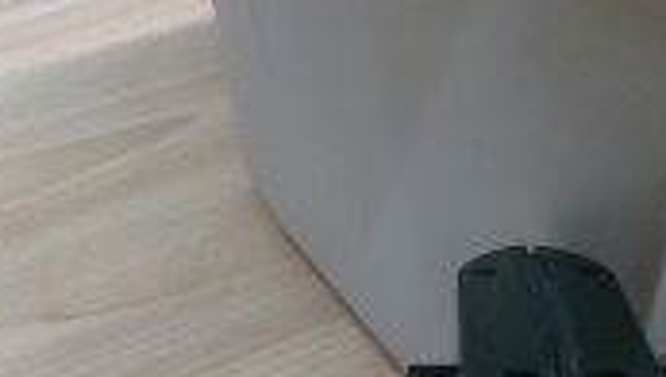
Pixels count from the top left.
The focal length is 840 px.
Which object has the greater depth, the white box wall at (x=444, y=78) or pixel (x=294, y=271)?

pixel (x=294, y=271)

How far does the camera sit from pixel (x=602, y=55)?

7.9 cm

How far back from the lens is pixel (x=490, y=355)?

7.9 cm

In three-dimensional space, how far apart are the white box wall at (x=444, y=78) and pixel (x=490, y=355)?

3.7 cm

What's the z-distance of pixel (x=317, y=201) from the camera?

17.5 cm

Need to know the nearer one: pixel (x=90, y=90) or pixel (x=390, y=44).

pixel (x=390, y=44)

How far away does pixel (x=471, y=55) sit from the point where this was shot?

9.5 cm

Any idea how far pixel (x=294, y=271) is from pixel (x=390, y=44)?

9.5 cm

